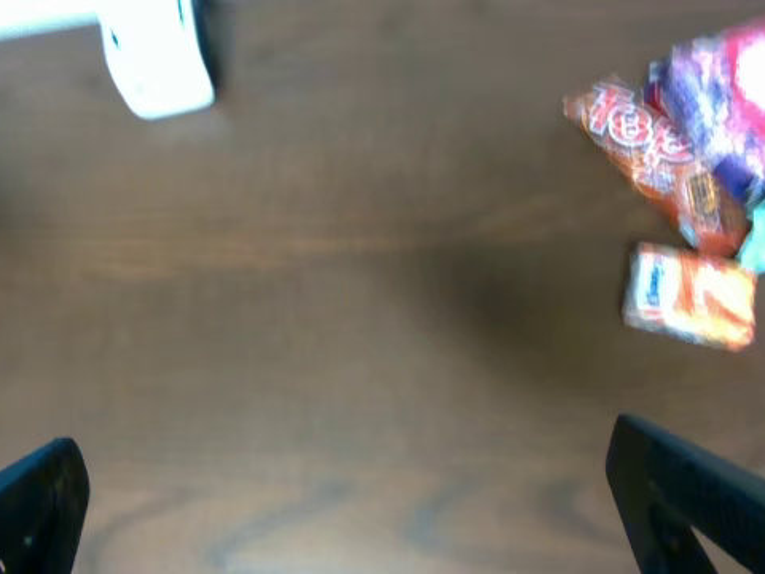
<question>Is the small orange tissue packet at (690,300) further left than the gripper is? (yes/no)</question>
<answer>no</answer>
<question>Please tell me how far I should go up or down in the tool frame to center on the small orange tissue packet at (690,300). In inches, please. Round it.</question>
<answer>3 inches down</answer>
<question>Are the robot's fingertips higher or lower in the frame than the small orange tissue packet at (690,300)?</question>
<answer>lower</answer>
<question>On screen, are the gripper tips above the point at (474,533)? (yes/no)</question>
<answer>yes</answer>
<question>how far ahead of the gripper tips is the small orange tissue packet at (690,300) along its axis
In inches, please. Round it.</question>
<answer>9 inches</answer>
